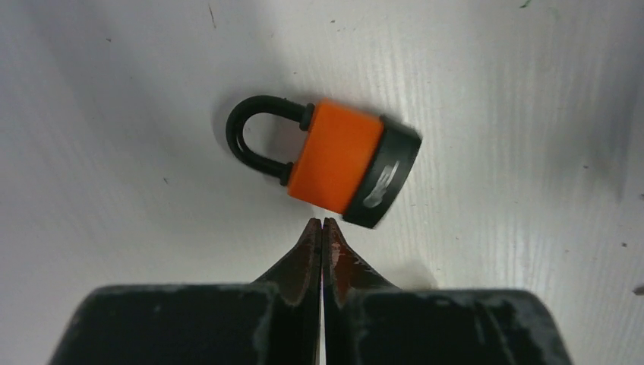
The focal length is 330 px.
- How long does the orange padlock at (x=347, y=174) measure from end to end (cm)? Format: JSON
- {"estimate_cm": 7.3}
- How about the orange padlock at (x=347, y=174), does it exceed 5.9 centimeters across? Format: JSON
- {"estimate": false}
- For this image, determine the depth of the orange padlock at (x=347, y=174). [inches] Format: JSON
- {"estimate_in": 5.1}
